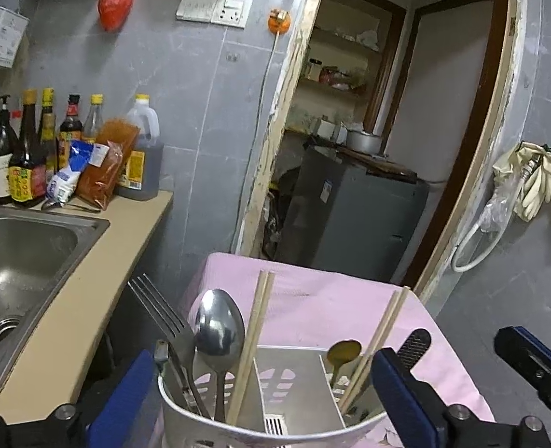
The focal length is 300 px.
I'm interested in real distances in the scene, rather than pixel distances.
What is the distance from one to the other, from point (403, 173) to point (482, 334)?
0.80m

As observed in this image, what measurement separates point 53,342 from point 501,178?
1.16 meters

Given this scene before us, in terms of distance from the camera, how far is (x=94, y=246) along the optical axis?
17.71 inches

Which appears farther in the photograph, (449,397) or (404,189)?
(404,189)

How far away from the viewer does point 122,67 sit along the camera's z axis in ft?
2.00

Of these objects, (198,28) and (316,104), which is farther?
(316,104)

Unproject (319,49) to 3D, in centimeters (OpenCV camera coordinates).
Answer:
(31.5, -125.5, 183.5)

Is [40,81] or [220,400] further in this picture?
[40,81]

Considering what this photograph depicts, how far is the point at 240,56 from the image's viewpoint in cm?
65.0

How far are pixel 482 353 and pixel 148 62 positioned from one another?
4.398ft

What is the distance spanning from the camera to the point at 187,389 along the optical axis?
172mm

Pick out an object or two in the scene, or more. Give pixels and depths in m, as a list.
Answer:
- steel spoon (219,329): 0.190 m
- white utensil caddy (268,435): 0.141 m
- pink cloth (316,315): 0.449 m
- fork (166,319): 0.167 m
- small brass-coloured spoon (343,353): 0.213 m

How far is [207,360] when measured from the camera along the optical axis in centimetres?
18.8

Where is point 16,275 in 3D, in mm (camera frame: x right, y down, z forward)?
(-586, 90, 475)

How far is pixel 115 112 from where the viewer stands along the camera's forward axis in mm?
655

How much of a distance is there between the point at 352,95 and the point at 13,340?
2231 millimetres

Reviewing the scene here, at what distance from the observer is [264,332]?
1.253 ft

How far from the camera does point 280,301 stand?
454 millimetres
